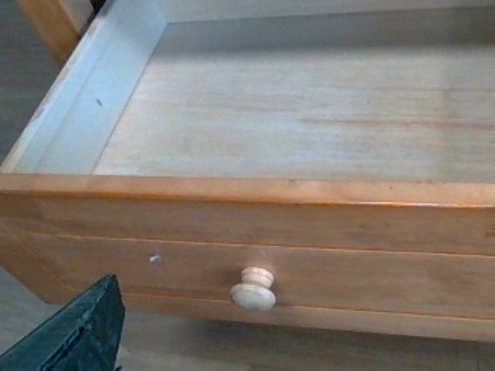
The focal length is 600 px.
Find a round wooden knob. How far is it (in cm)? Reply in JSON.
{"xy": [252, 294], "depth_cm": 32.6}
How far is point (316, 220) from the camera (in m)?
0.290
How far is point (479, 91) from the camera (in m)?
0.448
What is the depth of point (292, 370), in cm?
64.4
